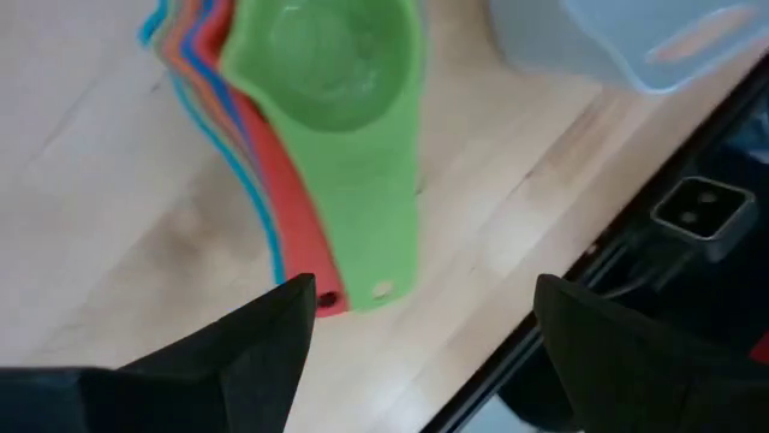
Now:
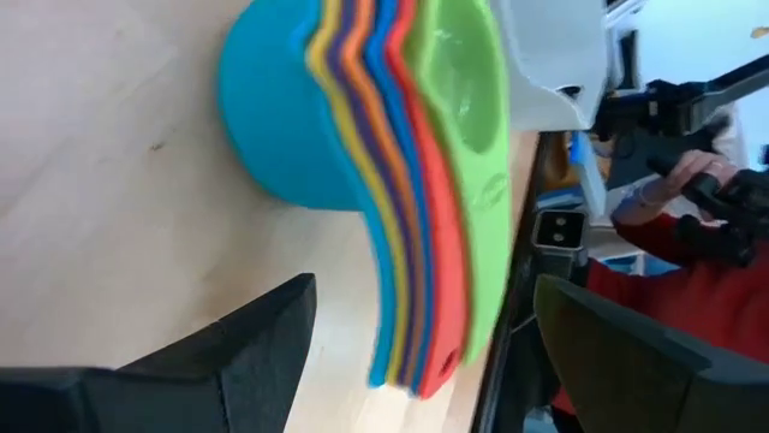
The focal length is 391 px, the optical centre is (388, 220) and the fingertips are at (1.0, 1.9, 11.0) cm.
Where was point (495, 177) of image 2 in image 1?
[370, 153]
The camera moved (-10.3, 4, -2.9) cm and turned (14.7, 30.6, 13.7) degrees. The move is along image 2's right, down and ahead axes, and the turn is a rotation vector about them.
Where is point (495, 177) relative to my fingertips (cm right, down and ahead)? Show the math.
Match in image 1: (370, 153)
Lens distortion: small
With the camera's turn undone = (370, 153) rotated by (-14.7, -30.6, -13.7) degrees = (128, 289)
Disparity in x = 128 - 495 = -367 px
Pixels from centre = 128 - 388 = -260 px
Depth = (focal length × move right - pixels from centre × move ahead) / disparity = (391 × (-10.3) - (-260) × (-2.9)) / (-367) = (-4027.3 - 754) / (-367) = -4781.3 / (-367) = 13.0 cm
Right of the camera = (x - centre x) × depth / focal length = (495 - 388) × 13.0 / 391 = 3.6 cm
Down from the camera = (y - centre y) × depth / focal length = (177 - 220) × 13.0 / 391 = -1.4 cm
From the fingertips = (right, down, depth) - fingertips = (3.6, -1.4, 13.0) - (1.0, 1.9, 11.0) = (2.6, -3.3, 2.0) cm
Would the fingertips close on that exact spot? no
